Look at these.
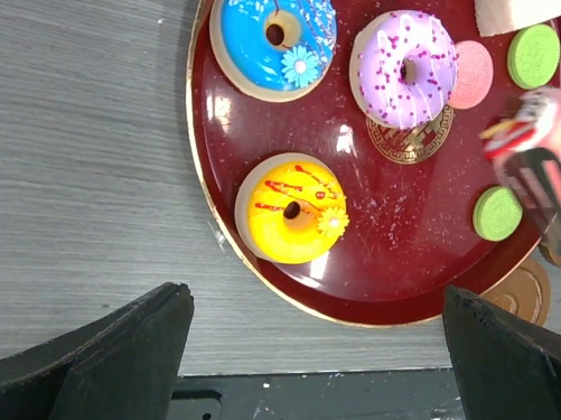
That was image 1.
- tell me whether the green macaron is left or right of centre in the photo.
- right
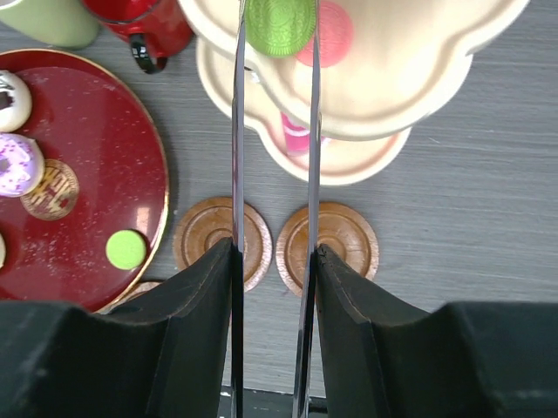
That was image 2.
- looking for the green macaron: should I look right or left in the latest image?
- left
